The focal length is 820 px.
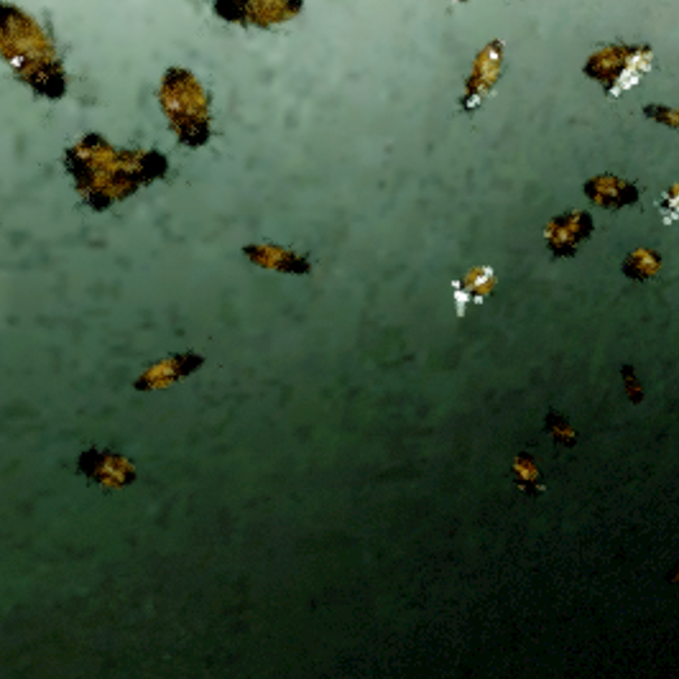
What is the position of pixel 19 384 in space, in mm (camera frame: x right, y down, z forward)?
(-175, 21, 507)

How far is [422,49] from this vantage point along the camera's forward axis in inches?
18.7

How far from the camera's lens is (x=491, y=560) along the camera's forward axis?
711 millimetres

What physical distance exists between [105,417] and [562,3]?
382 millimetres

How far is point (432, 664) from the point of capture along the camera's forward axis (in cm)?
75

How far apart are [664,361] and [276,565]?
0.35 metres

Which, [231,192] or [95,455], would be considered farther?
[231,192]

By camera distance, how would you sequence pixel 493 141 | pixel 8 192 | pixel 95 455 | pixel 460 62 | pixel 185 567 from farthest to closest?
pixel 185 567 → pixel 493 141 → pixel 460 62 → pixel 8 192 → pixel 95 455

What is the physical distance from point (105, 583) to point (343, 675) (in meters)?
0.23

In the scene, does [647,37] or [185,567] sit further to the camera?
[185,567]

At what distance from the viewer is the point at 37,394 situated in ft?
1.69

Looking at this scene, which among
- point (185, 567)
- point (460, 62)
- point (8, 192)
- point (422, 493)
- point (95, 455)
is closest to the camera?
point (95, 455)

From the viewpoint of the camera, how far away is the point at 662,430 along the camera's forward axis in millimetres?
707

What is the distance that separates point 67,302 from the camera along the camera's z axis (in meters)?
0.49

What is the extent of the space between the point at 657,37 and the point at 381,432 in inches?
13.5

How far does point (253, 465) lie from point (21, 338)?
0.17 meters

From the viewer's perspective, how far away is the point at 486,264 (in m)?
0.56

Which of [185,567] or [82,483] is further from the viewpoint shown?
[185,567]

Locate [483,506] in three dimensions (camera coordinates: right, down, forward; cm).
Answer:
(12, 13, 68)

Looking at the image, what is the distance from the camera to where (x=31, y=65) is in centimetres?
32

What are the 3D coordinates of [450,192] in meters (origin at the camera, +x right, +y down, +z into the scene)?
(0.08, -0.10, 0.53)

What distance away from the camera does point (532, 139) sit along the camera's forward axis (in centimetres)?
53

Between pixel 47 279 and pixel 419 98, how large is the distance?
24 cm
